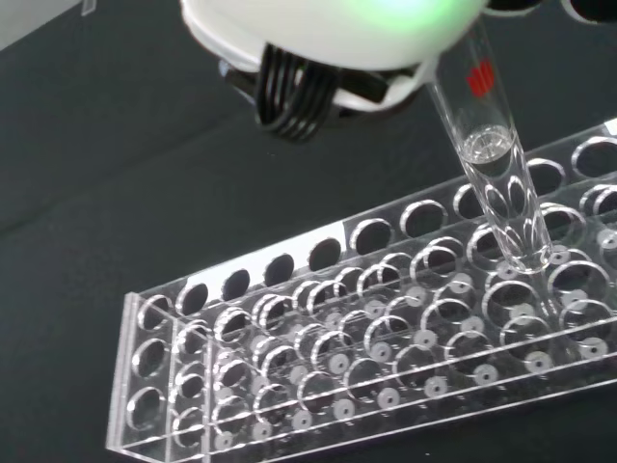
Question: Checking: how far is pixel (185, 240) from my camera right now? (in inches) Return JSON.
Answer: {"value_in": 16}

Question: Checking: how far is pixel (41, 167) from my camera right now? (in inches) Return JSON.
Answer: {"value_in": 22}

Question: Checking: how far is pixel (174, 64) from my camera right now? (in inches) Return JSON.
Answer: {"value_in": 21}

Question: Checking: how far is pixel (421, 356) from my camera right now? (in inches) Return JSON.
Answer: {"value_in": 10}

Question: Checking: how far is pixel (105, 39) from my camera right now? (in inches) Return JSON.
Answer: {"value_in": 25}

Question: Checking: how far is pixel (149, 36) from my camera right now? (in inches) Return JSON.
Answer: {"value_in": 23}

